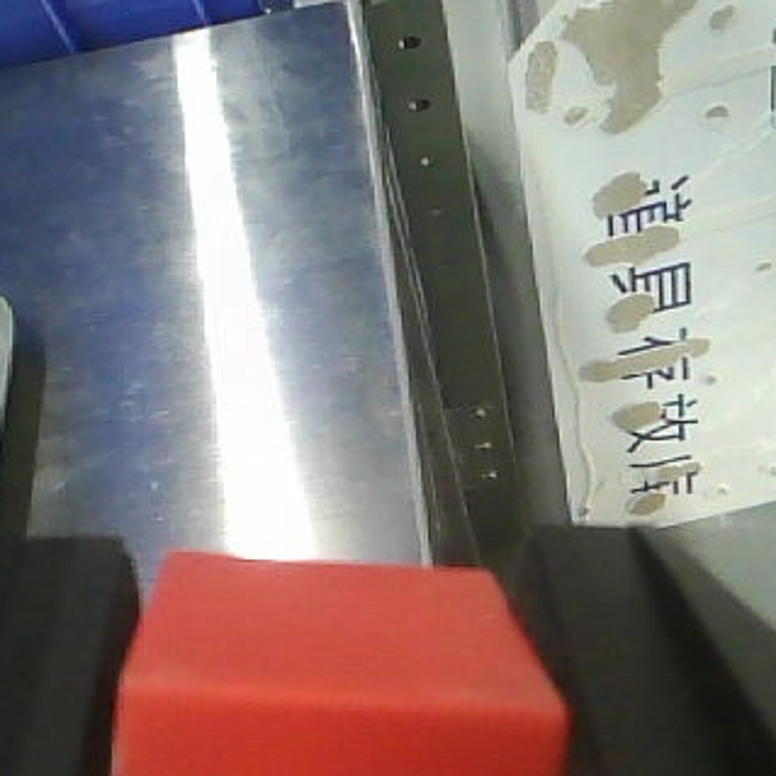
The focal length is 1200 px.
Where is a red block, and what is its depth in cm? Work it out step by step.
Pixel: (341, 740)
Endpoints: (117, 732), (565, 732)
Apparent size = 565 - 117 = 448 px
True size ≈ 3.2 cm
Depth = focal length × true size / apparent size = 1200 × 3.2 / 448 = 8.6 cm
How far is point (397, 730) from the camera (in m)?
0.087
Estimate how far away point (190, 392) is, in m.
0.417
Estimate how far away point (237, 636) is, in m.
0.096
